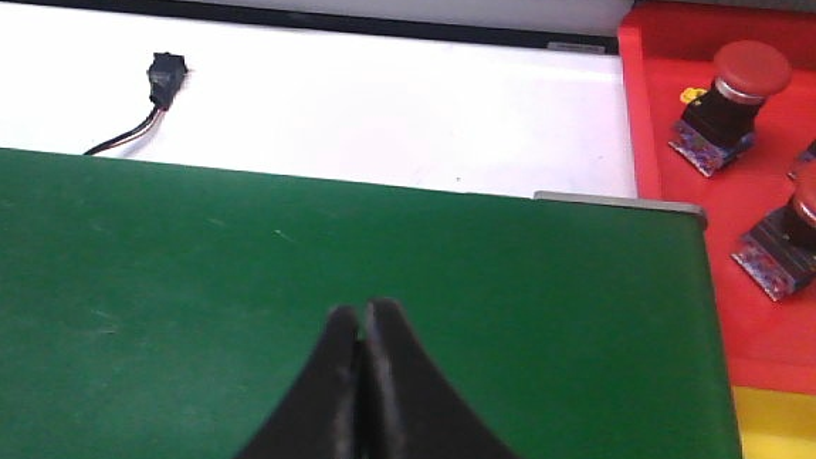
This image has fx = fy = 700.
<question>In the picture, does the red tray at pixel column 669, row 41 sit to the left or to the right of the jaws of the gripper?</question>
<answer>right</answer>
<question>Which direction should the gripper move sideways to line up with the red button at pixel column 751, row 67?</question>
<answer>right</answer>
